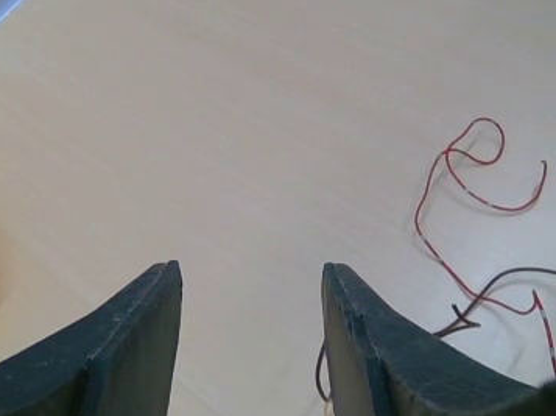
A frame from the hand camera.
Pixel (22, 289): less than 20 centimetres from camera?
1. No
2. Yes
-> 1
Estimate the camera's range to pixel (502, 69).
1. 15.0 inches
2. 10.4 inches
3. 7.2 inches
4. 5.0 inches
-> 1
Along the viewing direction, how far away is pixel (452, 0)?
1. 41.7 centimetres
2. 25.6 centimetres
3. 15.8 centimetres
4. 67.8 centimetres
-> 1
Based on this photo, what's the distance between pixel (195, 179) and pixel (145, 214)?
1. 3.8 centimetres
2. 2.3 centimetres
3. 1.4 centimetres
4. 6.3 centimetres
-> 1
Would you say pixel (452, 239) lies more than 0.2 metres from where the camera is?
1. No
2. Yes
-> 2
